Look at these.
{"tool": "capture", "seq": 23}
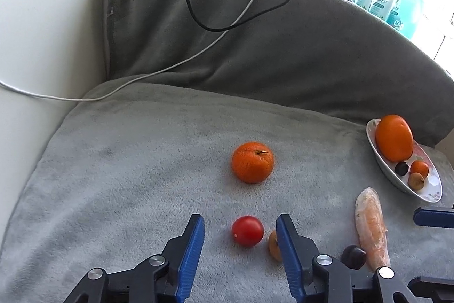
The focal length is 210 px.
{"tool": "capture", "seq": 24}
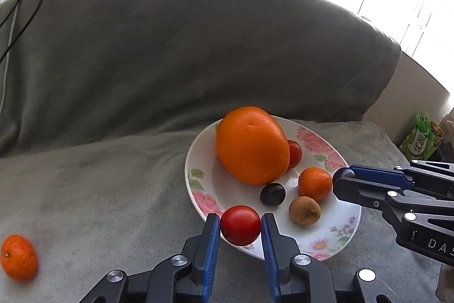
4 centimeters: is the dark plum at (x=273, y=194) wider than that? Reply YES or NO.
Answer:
NO.
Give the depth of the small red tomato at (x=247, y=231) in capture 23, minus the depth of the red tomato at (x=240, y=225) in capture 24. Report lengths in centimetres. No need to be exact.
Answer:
4 centimeters.
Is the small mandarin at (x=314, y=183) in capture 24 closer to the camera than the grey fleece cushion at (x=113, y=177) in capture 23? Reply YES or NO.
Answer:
NO.
